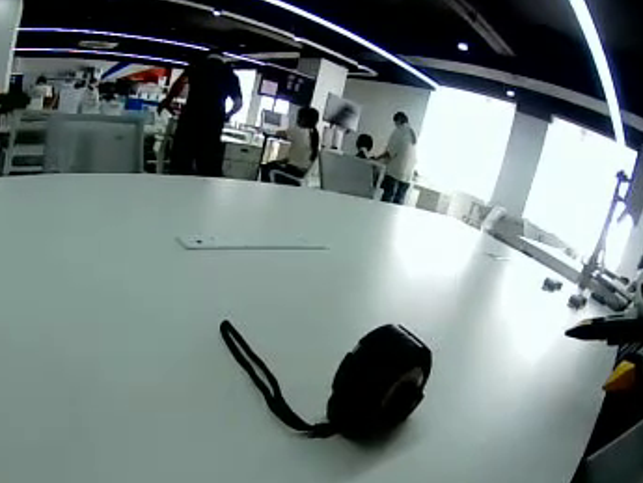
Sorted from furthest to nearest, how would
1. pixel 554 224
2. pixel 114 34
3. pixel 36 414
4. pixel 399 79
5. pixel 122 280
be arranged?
pixel 399 79, pixel 114 34, pixel 554 224, pixel 122 280, pixel 36 414

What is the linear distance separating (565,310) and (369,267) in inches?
29.21

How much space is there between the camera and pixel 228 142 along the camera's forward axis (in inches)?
134.90

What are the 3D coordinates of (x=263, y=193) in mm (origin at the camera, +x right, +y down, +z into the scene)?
(-169, -147, 1167)

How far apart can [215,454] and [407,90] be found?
22.775 feet

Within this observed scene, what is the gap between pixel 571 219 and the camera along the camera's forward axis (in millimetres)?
4573

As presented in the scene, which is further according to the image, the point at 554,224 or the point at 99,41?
the point at 99,41

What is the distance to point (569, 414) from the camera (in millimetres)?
428

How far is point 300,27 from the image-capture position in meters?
5.511

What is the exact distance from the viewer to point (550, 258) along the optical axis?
320.0 centimetres

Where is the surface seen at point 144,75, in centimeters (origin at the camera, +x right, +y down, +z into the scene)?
(-283.1, -300.2, 586.3)

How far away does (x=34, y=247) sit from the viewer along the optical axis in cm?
44.2

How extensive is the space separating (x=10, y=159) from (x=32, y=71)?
13.522 ft

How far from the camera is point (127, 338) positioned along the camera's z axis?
320mm

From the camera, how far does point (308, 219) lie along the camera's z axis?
0.981m

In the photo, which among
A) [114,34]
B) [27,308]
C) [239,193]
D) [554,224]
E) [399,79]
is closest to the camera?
[27,308]

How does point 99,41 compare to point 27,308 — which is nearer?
point 27,308

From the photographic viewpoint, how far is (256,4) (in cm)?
487.0

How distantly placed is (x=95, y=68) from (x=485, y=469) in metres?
7.143

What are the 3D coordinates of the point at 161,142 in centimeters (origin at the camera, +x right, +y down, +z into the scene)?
(-131.5, -89.5, 310.4)

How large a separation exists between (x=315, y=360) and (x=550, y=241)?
17.509 ft

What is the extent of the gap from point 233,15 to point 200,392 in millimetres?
5884

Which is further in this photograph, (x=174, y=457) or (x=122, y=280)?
(x=122, y=280)
